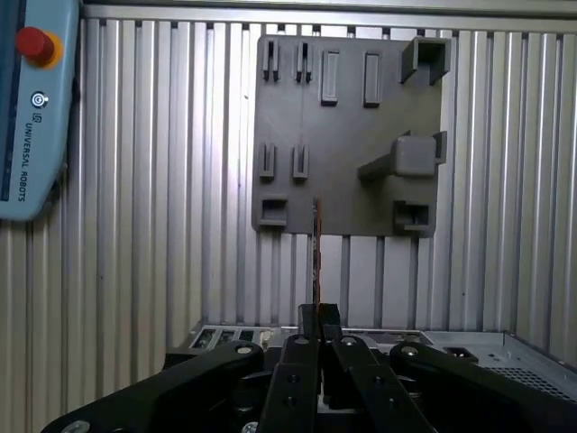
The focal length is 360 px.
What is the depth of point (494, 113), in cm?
40.1
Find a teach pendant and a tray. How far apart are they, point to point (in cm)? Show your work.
Teach pendant: at (32, 108), depth ≈ 35.1 cm
Tray: at (347, 135), depth ≈ 39.2 cm
Difference across the image ≈ 32.1 cm
Depth difference = 39.2 − 35.1 = 4.1 cm
Straight-line distance = √(difference across the image² + depth difference²) = √(32.1² + 4.1²) = 32.4 cm
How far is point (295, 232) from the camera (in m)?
0.40
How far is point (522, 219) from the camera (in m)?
0.41
